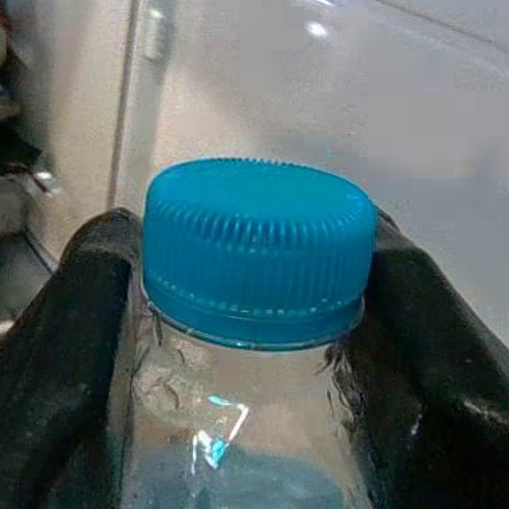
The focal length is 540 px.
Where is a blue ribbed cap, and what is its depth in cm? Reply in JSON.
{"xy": [257, 247], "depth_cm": 6.1}
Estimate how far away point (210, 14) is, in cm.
34.8
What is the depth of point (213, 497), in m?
0.076
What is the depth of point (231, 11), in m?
0.331
